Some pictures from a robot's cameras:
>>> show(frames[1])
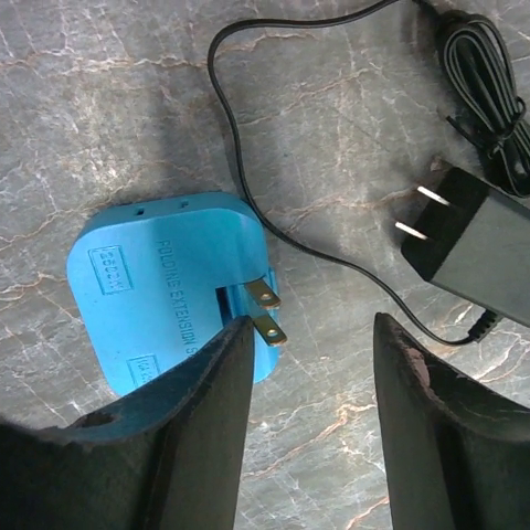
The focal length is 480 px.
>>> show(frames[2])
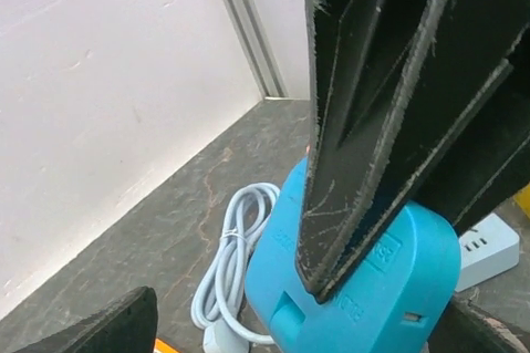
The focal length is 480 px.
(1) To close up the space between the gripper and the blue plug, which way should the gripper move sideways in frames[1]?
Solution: left
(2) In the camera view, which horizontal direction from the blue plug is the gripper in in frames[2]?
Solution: left
